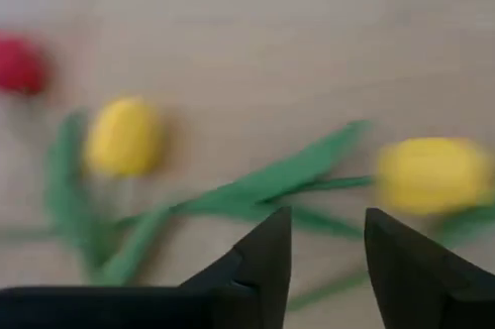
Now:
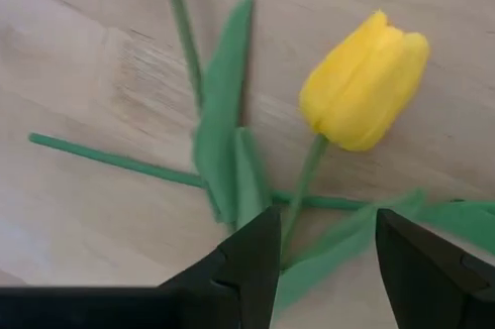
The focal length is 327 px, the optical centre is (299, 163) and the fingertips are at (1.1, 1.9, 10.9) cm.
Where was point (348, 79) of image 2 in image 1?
[111, 136]
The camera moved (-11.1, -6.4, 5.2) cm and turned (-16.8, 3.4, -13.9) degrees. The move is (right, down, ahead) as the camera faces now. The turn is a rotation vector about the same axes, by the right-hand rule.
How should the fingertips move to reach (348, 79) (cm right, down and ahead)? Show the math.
Same point in image 1: (111, 136)
Lens distortion: small
Without the rotation = (111, 136) rotated by (16.8, -3.4, 13.9) degrees = (91, -23)
Parallax in x = 91 - 348 = -257 px
Pixels from centre = 91 - 299 = -208 px
Depth = (focal length * move right - pixels from centre * move ahead) / parallax = (327 * (-11.1) - (-208) * 5.2) / (-257) = (-3629.7 - (-1081.6)) / (-257) = -2548.1 / (-257) = 9.9 cm
Right of the camera = (x - centre x) * depth / focal length = (348 - 299) * 9.9 / 327 = 1.5 cm
Down from the camera = (y - centre y) * depth / focal length = (79 - 163) * 9.9 / 327 = -2.5 cm
From the fingertips = (right, down, depth) - fingertips = (1.5, -2.5, 9.9) - (1.1, 1.9, 10.9) = (0.4, -4.4, -1.0) cm
If I closed now, would that point be between the fingertips? no
